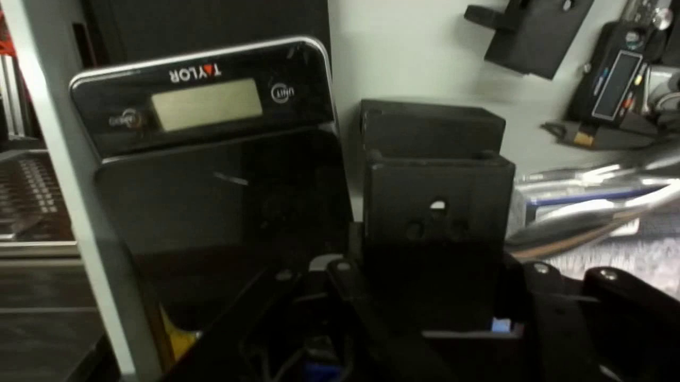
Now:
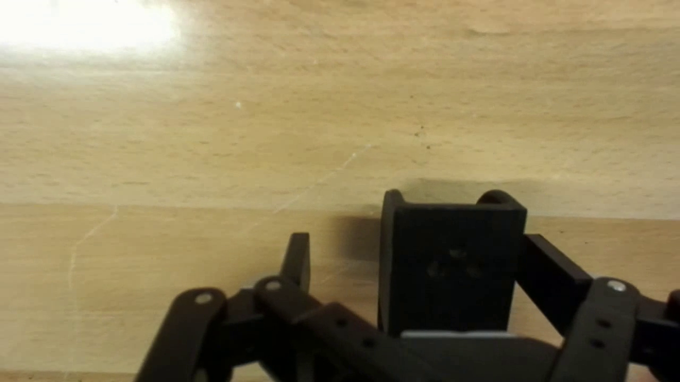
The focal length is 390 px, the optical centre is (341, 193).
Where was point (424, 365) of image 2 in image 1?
on the gripper
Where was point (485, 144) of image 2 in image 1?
out of view
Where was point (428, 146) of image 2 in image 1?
out of view
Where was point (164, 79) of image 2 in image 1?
out of view
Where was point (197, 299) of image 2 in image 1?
on the gripper
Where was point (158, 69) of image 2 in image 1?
out of view
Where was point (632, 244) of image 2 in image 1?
out of view
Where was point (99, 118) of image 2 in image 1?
out of view
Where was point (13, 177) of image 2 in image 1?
out of view
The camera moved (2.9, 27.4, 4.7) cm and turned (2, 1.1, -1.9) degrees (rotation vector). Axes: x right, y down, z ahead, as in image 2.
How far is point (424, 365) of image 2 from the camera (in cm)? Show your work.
In image 1: it moves with the camera, so can't triangulate
Depth: about 7.5 cm
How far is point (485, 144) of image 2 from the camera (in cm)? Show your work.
In image 1: out of view, so can't triangulate
Depth: about 16.6 cm
